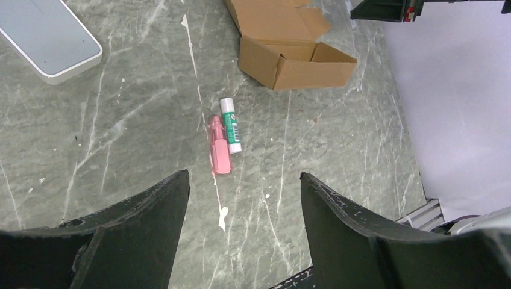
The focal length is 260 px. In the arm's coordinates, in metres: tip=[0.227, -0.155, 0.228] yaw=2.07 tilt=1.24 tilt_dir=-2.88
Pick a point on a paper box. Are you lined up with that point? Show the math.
Paper box: at (290, 62)
Spot straight below the gripper: (151, 198)
Offset right in the picture ≈ 0.132 m
Offset up in the picture ≈ 0.181 m
Picture right, in the arm's axes = (cos(yaw), sin(yaw)) = (cos(2.07), sin(2.07)) = (-0.479, 0.878)
Picture up, in the arm's axes = (-sin(yaw), cos(yaw)) = (-0.878, -0.479)
Move = offset right × picture right + offset up × picture up = 0.132 × (-0.479, 0.878) + 0.181 × (-0.878, -0.479) = (-0.222, 0.029) m
Goal = tip + move = (0.227, -0.155) + (-0.222, 0.029) = (0.005, -0.126) m
Distance to move = √((-0.222)² + 0.029²) = 0.224 m
Lined up (within 0.02 m)? 0.224 ≥ 0.02, so no
